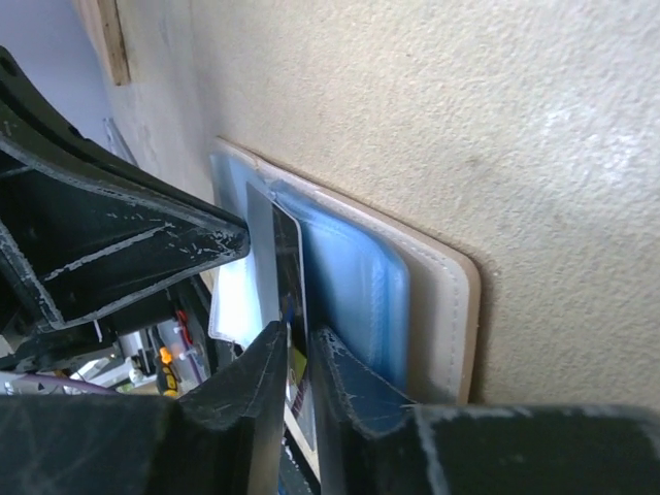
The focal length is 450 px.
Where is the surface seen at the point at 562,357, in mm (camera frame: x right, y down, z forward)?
(38, 18, 76)

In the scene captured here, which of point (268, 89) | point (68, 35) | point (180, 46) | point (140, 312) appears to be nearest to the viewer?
point (268, 89)

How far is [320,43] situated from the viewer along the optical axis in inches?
4.31

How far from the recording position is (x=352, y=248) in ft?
0.37

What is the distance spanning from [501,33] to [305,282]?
9.3 cm

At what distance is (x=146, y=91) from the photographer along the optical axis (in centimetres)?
31.2

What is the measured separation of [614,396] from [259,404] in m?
0.06

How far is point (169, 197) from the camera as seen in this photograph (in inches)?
6.87

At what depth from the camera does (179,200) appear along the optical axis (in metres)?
0.18

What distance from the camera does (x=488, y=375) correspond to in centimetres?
9.3

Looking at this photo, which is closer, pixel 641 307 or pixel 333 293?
pixel 641 307

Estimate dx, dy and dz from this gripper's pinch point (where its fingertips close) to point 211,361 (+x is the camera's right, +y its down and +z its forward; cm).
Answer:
(-8.4, 6.3, 20.5)

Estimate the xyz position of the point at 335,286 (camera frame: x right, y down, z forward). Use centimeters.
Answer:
(0.1, 1.1, 12.6)

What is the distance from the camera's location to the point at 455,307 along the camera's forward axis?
0.299 feet

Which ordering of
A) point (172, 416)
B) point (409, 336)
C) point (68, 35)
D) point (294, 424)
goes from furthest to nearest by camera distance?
1. point (68, 35)
2. point (294, 424)
3. point (409, 336)
4. point (172, 416)

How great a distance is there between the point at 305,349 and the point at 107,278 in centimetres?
8.9

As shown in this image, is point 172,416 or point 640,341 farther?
point 640,341

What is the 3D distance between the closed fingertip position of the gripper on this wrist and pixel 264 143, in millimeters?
67

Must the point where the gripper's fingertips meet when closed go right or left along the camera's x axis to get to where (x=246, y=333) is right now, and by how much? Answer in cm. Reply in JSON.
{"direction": "left", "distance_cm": 2.8}

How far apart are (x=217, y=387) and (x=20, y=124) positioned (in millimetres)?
125

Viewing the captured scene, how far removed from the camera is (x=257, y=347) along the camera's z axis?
0.360 feet

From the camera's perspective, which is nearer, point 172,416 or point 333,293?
point 172,416

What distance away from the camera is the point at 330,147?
0.12 metres

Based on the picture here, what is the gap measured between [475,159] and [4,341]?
0.16m

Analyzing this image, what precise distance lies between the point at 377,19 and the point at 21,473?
3.61 inches

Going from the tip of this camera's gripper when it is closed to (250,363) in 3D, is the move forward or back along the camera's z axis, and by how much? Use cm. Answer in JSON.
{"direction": "back", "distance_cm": 5.0}

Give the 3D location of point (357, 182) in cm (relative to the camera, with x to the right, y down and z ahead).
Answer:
(0.7, -1.6, 11.4)
